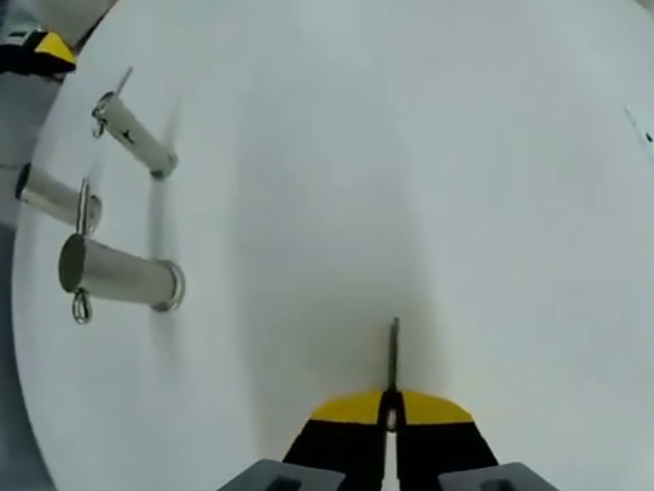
How far are the spot at [380, 202] and the thin cotter pin at pixel [394, 347] from each other? Measure in cm. Number only.
6.5
Need depth of the thin cotter pin at pixel [394, 347] from the camera. Measure in cm. Number only.
12.0
Give me the range from the camera to the spot at [380, 202]. Measure in cm. Number only.
13.7
Camera-to-spot at [269, 362] range? Measure in cm. Number only.
12.4
Estimate depth: the spot at [486, 437]. Measure in cm. Number only.
10.5
